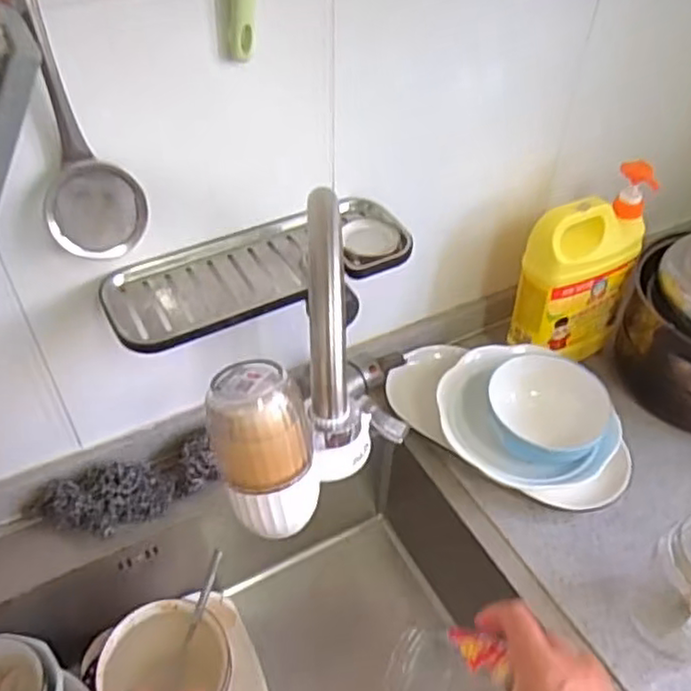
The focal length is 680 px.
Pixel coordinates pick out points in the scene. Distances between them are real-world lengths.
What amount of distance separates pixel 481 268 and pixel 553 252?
5.21 inches

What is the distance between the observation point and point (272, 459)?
388 mm

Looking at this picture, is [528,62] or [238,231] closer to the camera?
[238,231]

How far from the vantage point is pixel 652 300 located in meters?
0.764

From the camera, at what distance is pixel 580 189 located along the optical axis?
31.96 inches

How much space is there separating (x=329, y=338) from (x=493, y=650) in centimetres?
24.2

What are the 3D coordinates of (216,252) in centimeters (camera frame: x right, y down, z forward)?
(-12.0, -8.6, 62.8)

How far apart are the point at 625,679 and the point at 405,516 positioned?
0.983 ft

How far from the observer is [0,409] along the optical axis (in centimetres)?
62.4

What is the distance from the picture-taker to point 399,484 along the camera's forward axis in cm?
81.3

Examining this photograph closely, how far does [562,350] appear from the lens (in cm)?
82.1

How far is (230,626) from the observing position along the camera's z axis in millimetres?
747

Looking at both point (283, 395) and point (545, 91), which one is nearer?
point (283, 395)

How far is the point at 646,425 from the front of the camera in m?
0.790

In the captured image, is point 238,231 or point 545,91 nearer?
point 238,231

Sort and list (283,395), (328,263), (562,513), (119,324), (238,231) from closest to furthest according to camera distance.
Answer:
1. (283,395)
2. (328,263)
3. (119,324)
4. (238,231)
5. (562,513)

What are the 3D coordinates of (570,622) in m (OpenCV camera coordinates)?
(0.210, 0.258, 0.631)

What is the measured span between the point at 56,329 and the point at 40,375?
0.050 metres

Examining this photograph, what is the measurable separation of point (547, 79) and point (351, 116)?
0.711 feet

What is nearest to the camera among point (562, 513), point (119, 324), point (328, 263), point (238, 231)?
point (328, 263)

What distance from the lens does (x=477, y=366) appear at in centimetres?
74.9

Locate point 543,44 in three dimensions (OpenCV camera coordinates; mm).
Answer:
(208, -316, 711)

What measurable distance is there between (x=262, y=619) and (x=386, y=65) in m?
0.670
